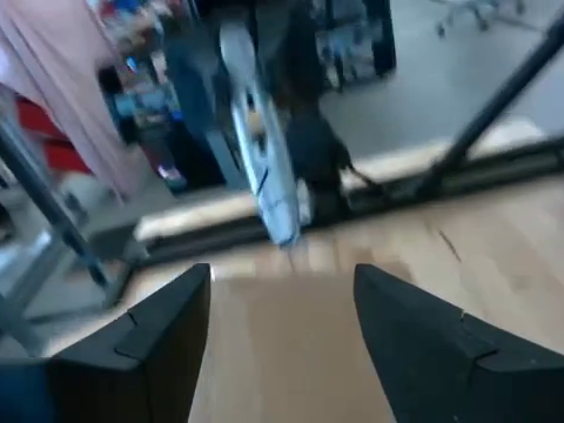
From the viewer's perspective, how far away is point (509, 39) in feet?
10.000

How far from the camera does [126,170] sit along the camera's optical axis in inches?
112.78

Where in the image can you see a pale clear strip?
[260,154]

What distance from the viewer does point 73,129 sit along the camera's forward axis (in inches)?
97.62

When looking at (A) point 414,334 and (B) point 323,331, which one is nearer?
(A) point 414,334

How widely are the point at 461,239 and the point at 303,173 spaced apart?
0.225 metres

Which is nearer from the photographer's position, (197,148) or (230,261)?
(230,261)

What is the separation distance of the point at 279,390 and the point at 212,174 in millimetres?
2074

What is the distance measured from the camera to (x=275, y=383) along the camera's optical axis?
1.361 feet

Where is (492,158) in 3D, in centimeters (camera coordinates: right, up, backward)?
(32.7, 8.3, -61.8)

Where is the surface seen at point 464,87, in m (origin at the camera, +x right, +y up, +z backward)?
(1.206, 0.823, -2.621)

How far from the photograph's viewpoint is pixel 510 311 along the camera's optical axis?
1.342 ft

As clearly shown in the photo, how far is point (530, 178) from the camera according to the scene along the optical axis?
572 millimetres

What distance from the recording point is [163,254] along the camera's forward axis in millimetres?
659

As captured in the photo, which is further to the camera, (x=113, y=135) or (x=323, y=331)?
(x=113, y=135)

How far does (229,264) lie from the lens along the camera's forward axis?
61.3cm

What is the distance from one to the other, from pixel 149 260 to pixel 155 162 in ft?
6.637

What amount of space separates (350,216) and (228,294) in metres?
0.223
